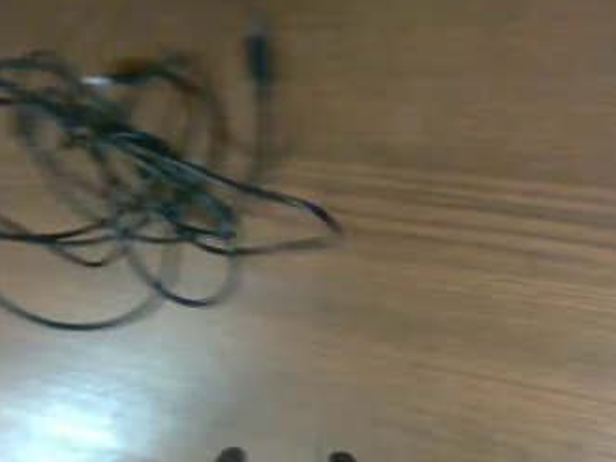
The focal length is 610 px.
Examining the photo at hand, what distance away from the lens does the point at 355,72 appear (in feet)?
1.14

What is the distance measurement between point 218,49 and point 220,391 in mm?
219

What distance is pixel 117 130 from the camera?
0.42 meters

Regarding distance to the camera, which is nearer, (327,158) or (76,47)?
(327,158)

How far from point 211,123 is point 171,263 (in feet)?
0.32

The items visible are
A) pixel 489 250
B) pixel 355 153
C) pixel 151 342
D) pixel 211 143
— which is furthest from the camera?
pixel 151 342

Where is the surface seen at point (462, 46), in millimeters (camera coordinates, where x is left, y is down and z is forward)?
(-80, -96, 321)

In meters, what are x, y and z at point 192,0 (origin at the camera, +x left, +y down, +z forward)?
(0.074, -0.146, 0.392)

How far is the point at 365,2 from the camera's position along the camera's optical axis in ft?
1.12

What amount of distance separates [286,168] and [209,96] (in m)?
0.07

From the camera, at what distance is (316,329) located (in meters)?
0.36

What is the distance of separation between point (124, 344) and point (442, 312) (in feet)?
0.75

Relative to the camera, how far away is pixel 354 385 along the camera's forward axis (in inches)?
13.93

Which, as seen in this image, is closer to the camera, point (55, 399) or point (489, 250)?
point (489, 250)

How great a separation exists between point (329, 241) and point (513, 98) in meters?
0.12

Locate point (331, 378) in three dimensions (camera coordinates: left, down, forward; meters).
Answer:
(-0.014, 0.088, 0.359)

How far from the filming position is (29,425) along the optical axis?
0.47 m

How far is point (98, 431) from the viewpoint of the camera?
1.451 feet

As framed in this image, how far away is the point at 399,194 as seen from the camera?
0.34 m

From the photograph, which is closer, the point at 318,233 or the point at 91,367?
the point at 318,233

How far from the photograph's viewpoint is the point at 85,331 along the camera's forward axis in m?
0.44

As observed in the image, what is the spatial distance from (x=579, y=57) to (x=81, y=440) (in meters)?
0.42

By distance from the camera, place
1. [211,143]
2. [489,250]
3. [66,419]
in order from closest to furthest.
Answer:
[489,250], [211,143], [66,419]
